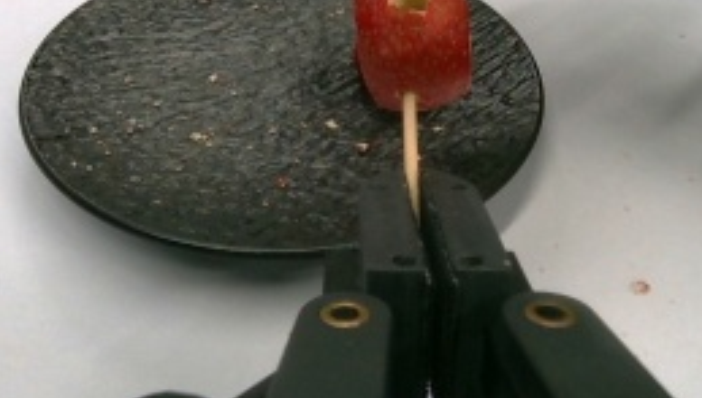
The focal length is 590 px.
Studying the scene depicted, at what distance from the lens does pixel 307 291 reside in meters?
0.192

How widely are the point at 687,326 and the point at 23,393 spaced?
0.203m

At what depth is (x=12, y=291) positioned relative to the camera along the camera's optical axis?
0.187m

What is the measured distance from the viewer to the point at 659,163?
24.4 centimetres

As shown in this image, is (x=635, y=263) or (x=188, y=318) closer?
(x=188, y=318)

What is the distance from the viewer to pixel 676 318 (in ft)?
0.629

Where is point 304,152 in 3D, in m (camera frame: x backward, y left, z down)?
(-0.223, 0.017, -0.018)

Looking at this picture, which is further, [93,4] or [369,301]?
[93,4]

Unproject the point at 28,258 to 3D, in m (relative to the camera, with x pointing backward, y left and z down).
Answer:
(-0.196, 0.108, 0.020)

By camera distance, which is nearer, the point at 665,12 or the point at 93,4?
the point at 93,4

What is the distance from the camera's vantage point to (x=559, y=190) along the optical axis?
0.230m

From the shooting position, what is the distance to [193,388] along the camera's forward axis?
16.8cm

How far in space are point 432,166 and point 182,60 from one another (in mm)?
122

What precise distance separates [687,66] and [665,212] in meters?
0.115

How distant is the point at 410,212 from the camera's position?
0.098 metres

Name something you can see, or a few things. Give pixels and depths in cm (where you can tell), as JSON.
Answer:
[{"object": "plate", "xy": [196, 66], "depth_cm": 25.5}, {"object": "thin wooden skewer", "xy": [410, 139]}]

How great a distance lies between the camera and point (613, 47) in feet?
1.007

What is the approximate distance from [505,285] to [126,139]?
176 millimetres
